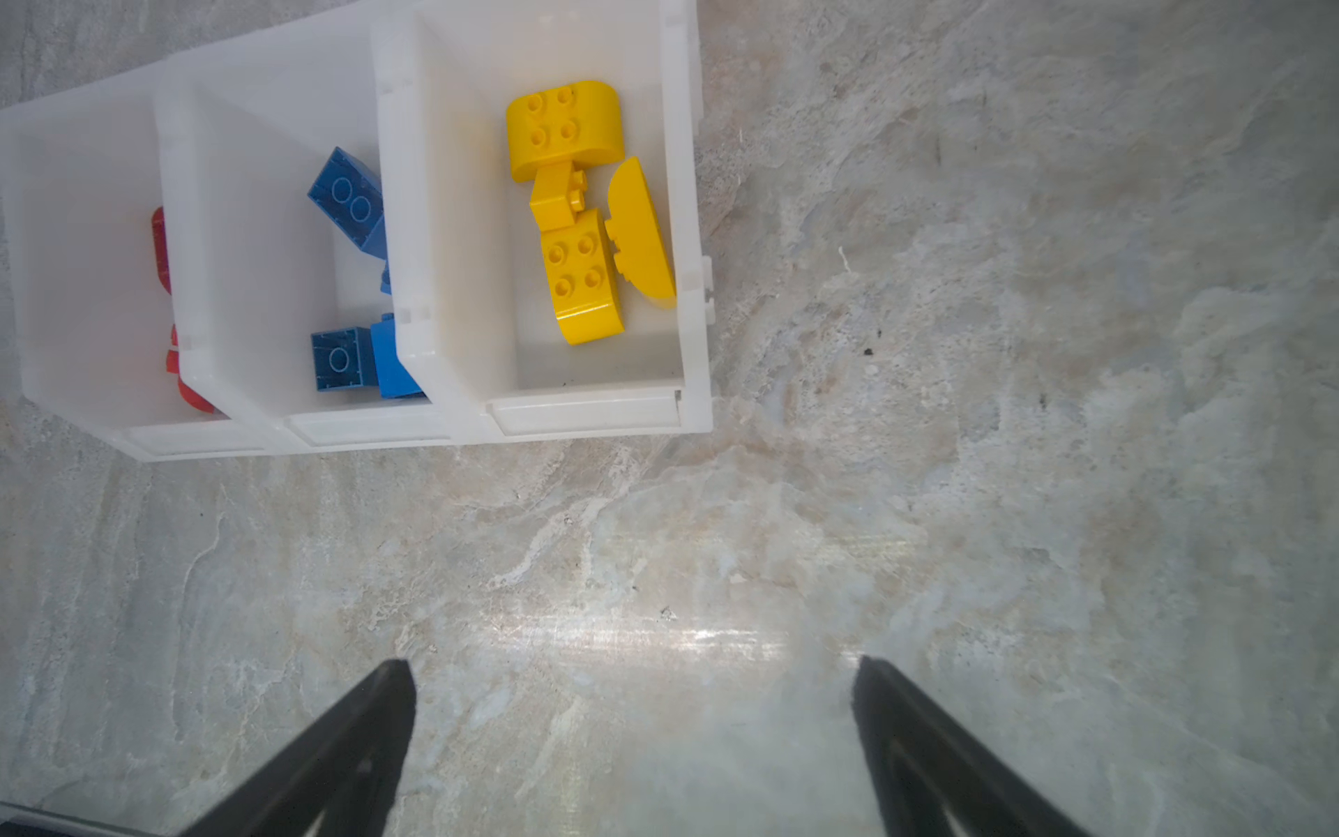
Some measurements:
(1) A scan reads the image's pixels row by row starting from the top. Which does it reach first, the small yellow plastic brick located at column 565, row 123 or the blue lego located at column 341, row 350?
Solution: the small yellow plastic brick
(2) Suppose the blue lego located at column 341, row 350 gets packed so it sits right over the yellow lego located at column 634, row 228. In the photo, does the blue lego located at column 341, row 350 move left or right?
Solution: right
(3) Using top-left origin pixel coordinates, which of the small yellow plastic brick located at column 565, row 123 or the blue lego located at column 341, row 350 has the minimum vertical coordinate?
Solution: the small yellow plastic brick
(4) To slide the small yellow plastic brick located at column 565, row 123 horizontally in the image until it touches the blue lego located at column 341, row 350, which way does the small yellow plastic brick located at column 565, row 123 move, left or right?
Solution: left
